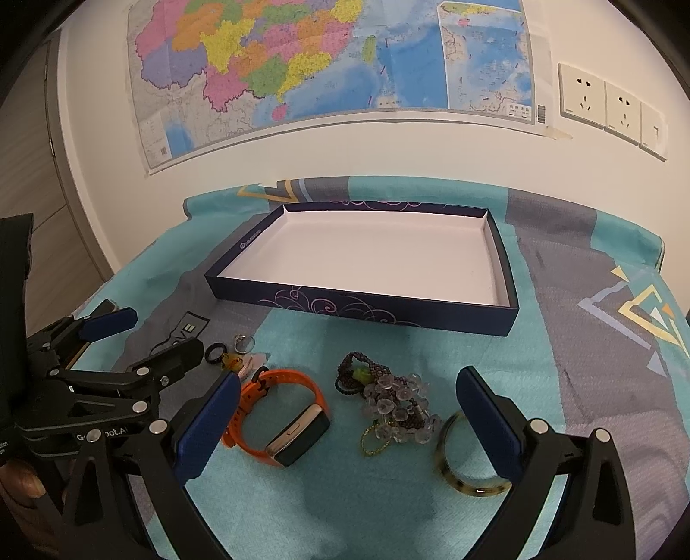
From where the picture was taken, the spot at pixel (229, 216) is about 48.7 centimeters away.
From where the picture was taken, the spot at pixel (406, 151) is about 35.5 centimeters away.
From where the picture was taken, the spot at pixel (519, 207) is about 32.2 centimeters away.
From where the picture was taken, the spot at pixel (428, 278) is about 25.0 centimeters away.
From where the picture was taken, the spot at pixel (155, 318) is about 25.8 centimeters away.
